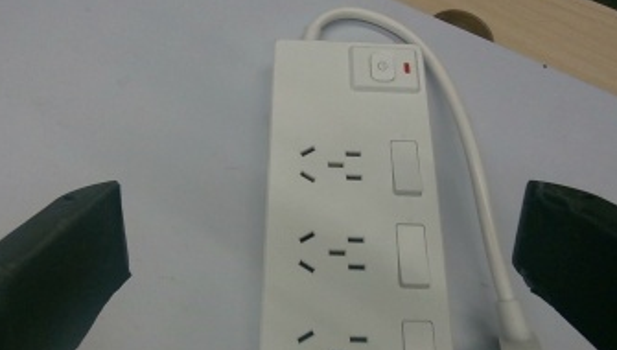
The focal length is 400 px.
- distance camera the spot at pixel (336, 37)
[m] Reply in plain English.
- The distance between the lens and the spot at pixel (336, 37) is 0.257 m.
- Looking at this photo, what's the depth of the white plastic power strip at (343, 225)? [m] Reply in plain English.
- Looking through the camera, the white plastic power strip at (343, 225) is about 0.193 m away.
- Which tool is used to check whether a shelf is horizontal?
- A spirit level
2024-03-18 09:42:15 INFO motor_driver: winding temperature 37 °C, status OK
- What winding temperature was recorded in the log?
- 37 °C
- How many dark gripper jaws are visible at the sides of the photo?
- There are two dark gripper jaws.
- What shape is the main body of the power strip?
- The main body is a long rectangle.
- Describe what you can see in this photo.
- A white power strip lies on a pale surface, with its white cord looping from the top and down along its right side. Dark gripper jaws reach in from the left and right edges. A piece of light wood-coloured surface shows in the top right corner.
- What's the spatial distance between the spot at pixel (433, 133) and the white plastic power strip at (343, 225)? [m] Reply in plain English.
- The distance separating the spot at pixel (433, 133) and the white plastic power strip at (343, 225) is roughly 0.088 m.
